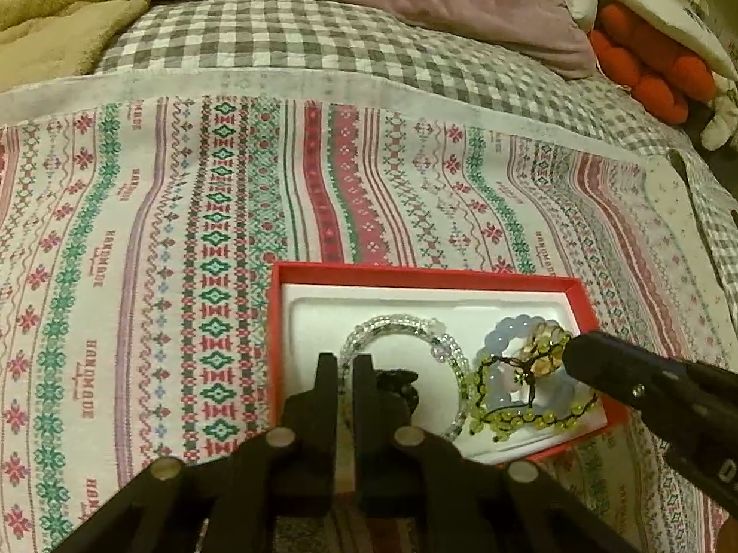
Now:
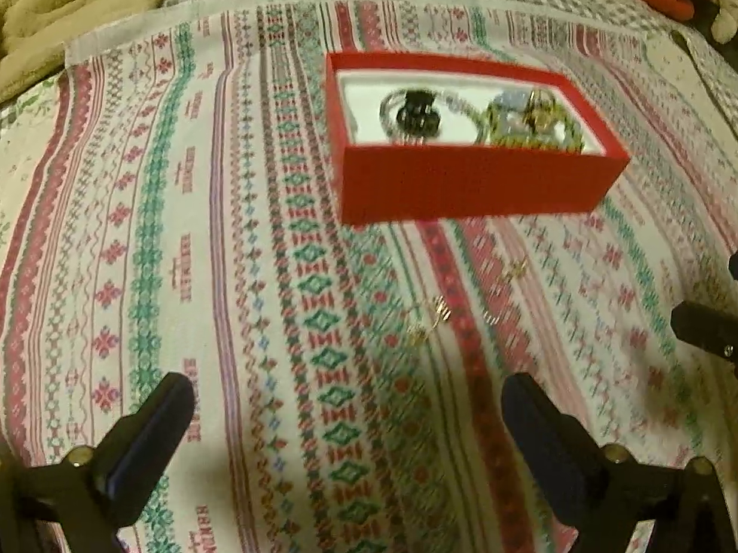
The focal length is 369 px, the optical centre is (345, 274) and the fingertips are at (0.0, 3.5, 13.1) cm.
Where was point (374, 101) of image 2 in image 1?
[329, 343]
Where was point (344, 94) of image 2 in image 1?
[291, 325]
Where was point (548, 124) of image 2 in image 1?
[547, 372]
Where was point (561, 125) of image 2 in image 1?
[561, 370]
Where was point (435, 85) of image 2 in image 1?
[417, 308]
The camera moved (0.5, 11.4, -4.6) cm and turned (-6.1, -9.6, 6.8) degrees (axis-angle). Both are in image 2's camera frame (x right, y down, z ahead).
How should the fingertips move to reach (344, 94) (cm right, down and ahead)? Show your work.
Same point in image 1: (291, 325)
Lens distortion: too large to triangulate
Depth: about 20.2 cm
Right of the camera: about 0.0 cm
Down from the camera: about -10.8 cm
From the fingertips = (right, down, depth) - fingertips = (0.0, -10.8, 20.2) - (0.0, 3.5, 13.1) = (0.0, -14.3, 7.1) cm
Between the fingers? no
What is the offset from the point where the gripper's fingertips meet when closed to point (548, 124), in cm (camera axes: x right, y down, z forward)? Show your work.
Same point in image 1: (547, 372)
Lens distortion: too large to triangulate
Depth: about 18.6 cm
Right of the camera: about 12.3 cm
Down from the camera: about -9.1 cm
From the fingertips = (right, down, depth) - fingertips = (12.3, -9.1, 18.6) - (0.0, 3.5, 13.1) = (12.3, -12.6, 5.5) cm
Between the fingers? no
